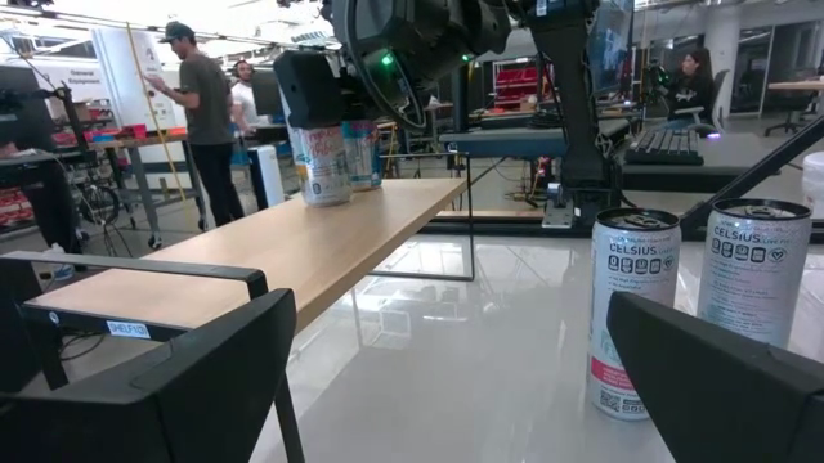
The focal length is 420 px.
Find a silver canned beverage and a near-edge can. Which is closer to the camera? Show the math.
Silver canned beverage: at (760, 229), depth ≈ 28.0 cm
Near-edge can: at (322, 169), depth ≈ 44.5 cm
Comparison: 28.0 < 44.5
Answer: silver canned beverage
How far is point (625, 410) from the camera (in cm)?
32.4
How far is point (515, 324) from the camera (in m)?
0.479
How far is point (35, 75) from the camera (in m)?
2.544
